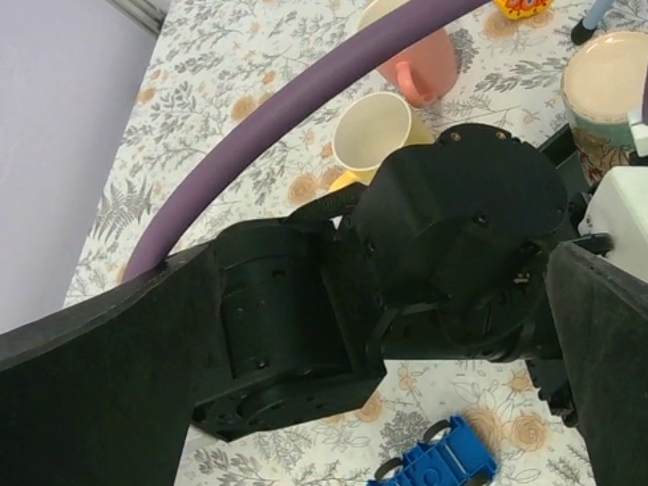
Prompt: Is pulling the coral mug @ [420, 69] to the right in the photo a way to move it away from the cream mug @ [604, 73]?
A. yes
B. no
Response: B. no

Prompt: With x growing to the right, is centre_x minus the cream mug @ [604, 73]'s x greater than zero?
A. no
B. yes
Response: A. no

